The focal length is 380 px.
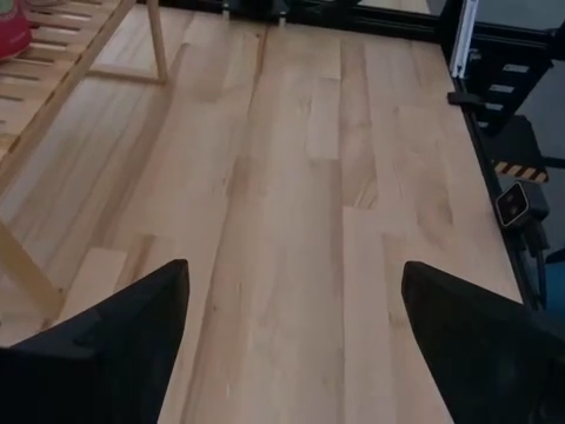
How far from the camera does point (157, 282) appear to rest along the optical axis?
0.09 m

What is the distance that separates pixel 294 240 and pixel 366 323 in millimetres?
116

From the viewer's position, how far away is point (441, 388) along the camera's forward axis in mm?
87

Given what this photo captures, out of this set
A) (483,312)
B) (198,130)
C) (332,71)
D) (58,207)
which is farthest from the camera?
(332,71)

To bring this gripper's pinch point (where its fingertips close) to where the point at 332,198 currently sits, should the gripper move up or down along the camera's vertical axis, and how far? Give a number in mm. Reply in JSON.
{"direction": "up", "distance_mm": 37}

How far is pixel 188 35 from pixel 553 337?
2.356ft

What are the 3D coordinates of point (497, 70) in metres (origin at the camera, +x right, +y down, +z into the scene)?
(0.425, -0.281, 0.771)

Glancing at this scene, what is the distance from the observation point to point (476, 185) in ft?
1.71

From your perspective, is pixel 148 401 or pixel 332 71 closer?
pixel 148 401

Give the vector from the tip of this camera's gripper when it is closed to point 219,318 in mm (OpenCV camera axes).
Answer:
(-67, 83, 256)

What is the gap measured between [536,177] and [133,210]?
1.99 metres

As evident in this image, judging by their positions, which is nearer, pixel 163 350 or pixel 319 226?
pixel 163 350

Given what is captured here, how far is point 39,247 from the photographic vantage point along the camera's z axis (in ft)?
1.27

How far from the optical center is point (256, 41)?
679 millimetres

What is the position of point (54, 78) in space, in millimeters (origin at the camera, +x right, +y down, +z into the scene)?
(-184, -108, 299)

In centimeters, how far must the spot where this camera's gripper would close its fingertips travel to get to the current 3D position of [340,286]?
30.5

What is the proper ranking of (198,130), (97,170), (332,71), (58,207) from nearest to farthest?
(58,207), (97,170), (198,130), (332,71)

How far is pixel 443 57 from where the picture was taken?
72.0 cm

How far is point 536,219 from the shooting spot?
1.445 ft

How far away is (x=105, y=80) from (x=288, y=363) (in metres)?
0.49

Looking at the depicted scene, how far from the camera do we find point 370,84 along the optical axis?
0.64 m

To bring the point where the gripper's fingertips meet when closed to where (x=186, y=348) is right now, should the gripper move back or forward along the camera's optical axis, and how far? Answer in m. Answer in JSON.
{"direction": "forward", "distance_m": 0.234}

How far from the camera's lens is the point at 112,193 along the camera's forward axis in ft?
1.44

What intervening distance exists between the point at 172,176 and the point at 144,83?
0.656 ft

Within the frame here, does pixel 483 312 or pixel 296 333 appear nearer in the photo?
pixel 483 312

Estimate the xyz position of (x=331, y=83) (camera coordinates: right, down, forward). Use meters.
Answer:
(0.079, -0.210, 0.627)

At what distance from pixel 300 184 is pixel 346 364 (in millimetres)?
223
